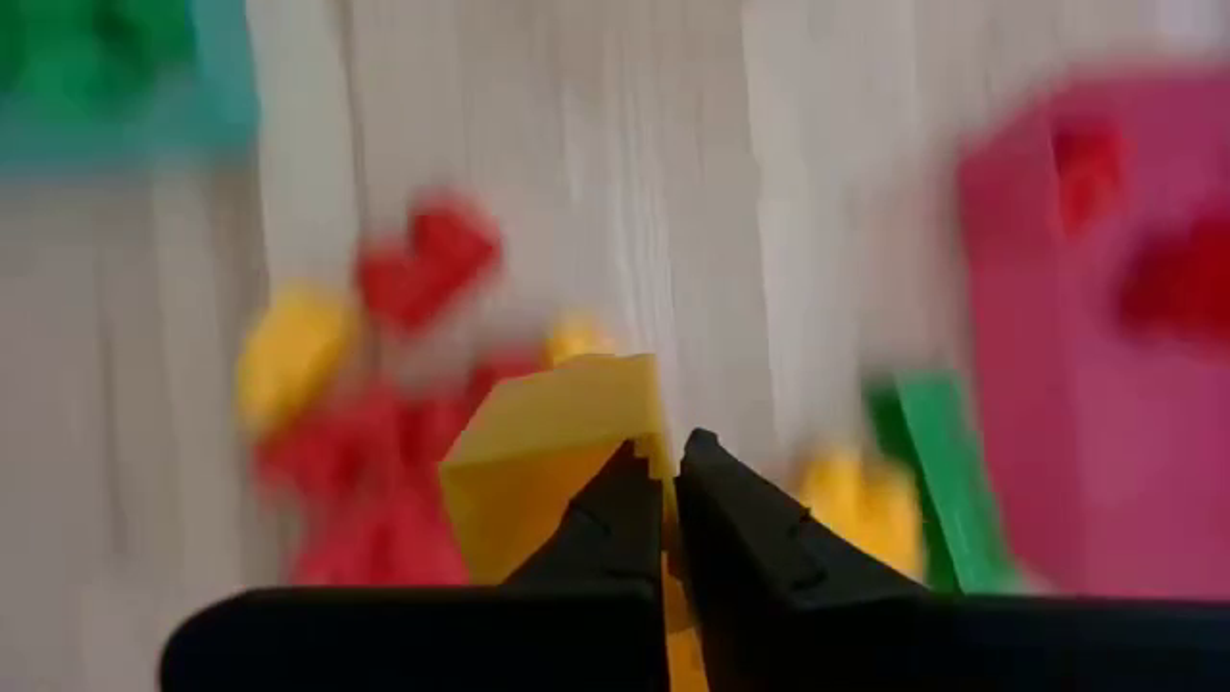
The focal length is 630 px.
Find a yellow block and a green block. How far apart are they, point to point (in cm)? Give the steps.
Yellow block: at (558, 416), depth ~ 10.8 cm
Green block: at (915, 402), depth ~ 29.6 cm
Gap across the image ~ 15.4 cm
Depth gap = 29.6 - 10.8 = 18.8 cm
Distance = sqrt(gap across the image**2 + depth gap**2) = sqrt(15.4**2 + 18.8**2) = 24.3 cm
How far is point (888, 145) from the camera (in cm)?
32.2
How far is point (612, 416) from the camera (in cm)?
10.2
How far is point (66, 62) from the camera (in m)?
0.237
